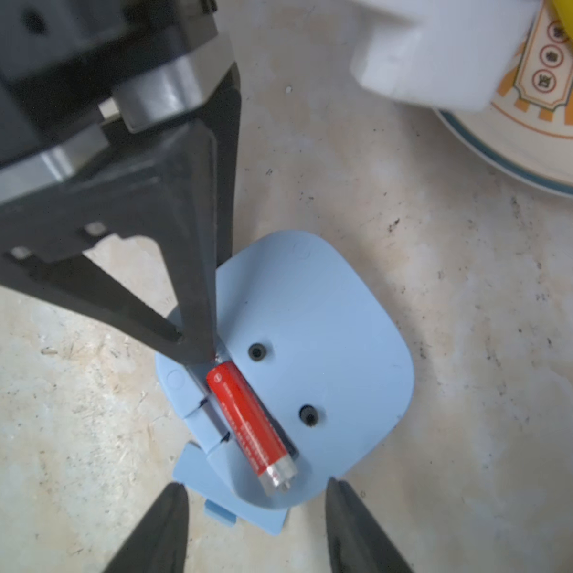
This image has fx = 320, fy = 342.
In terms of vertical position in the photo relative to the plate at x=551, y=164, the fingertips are further down.
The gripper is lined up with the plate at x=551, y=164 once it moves 13.8 centimeters right and 7.6 centimeters up.
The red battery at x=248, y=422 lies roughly 2.9 centimeters from the fingertips.
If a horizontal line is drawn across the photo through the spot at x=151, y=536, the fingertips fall above it.
